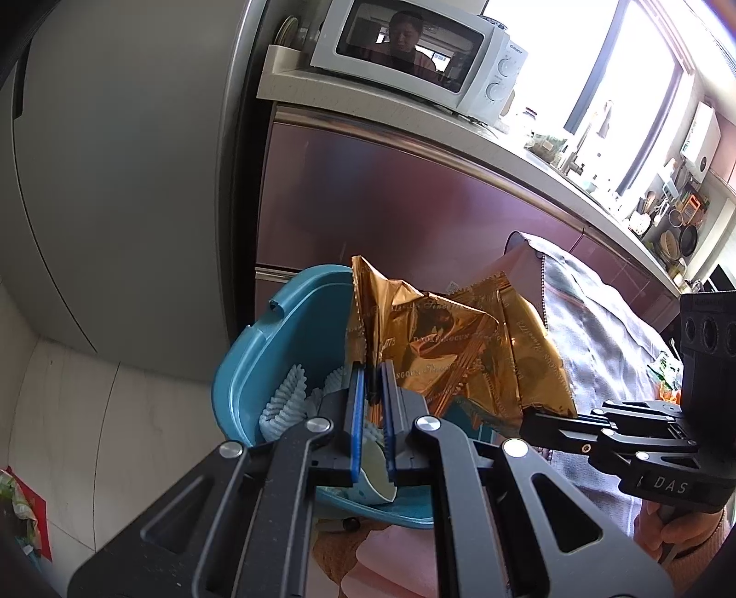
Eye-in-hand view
Of the two, the crumpled gold wrapper at [427, 341] and the point at [375, 473], which one is farther back?
The point at [375, 473]
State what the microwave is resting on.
The microwave is on the countertop.
I'm checking: the surface at [427, 459] further than 4 centimeters from the camera? True or false?
True
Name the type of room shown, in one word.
Kitchen
Estimate the distance that separates the surface at [490, 407] and the crumpled gold wrapper at [427, 341].
~6.1 centimeters
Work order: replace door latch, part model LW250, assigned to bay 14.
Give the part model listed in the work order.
The part model is LW250.
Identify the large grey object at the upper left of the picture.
A refrigerator
With the surface at [463, 97] as zero, what's the depth of the surface at [259, 301]?
~14.9 centimeters
